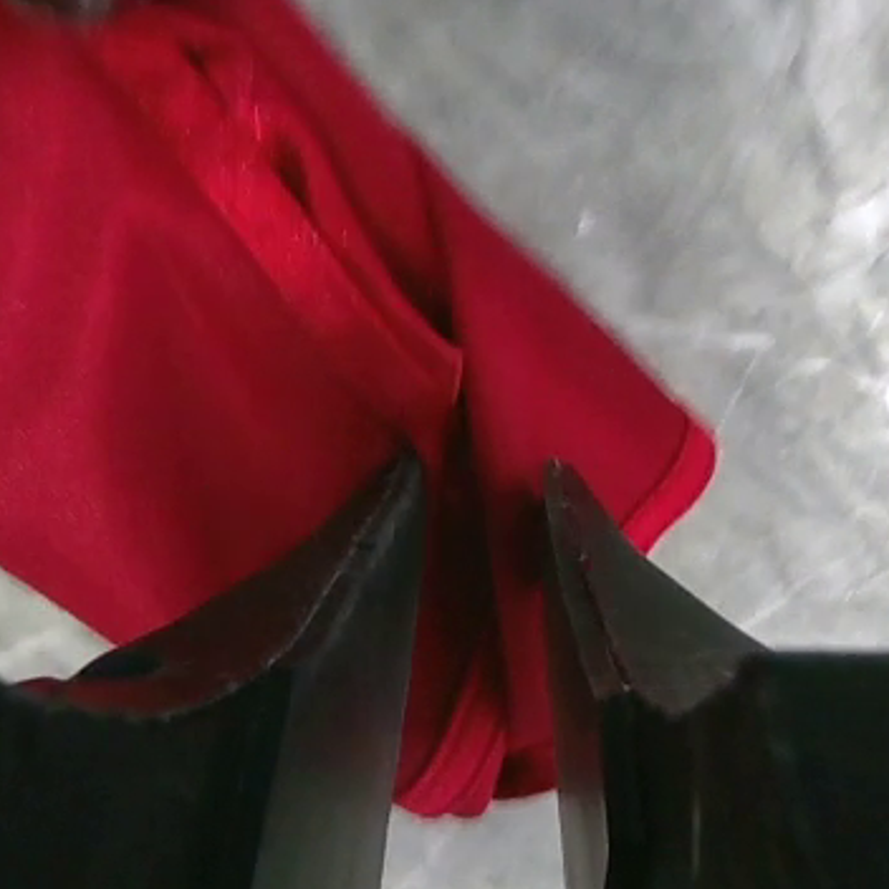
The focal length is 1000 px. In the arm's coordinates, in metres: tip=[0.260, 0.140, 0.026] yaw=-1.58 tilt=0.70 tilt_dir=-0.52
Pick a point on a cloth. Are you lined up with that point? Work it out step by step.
Cloth: pixel (114, 291)
Where the gripper would land if lowered vertically: (476, 486)
Offset right in the image ≈ -0.047 m
Offset up in the image ≈ 0.033 m
Image right, in the arm's axes = (cos(yaw), sin(yaw)) = (cos(-1.58), sin(-1.58)) = (-0.009, -1.000)
Image up, in the arm's axes = (-sin(yaw), cos(yaw)) = (1.000, -0.009)
Move = offset right × image right + offset up × image up = -0.047 × (-0.009, -1.000) + 0.033 × (1.000, -0.009) = (0.033, 0.047) m
New position = tip + move = (0.260, 0.140) + (0.033, 0.047) = (0.293, 0.187) m
Length of the move = √(0.033² + 0.047²) = 0.057 m
Lined up (within 0.02 m)? 0.057 ≥ 0.02, so no
